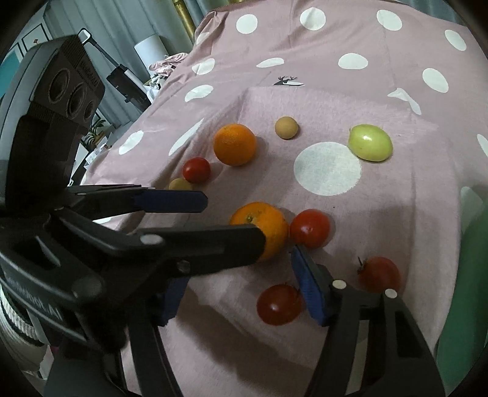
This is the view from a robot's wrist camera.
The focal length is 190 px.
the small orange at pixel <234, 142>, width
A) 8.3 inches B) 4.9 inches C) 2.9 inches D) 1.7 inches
D
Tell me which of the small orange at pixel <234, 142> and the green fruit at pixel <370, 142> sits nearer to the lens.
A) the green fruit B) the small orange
A
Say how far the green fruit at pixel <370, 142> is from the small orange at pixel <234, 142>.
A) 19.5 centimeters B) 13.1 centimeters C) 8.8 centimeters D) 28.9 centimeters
B
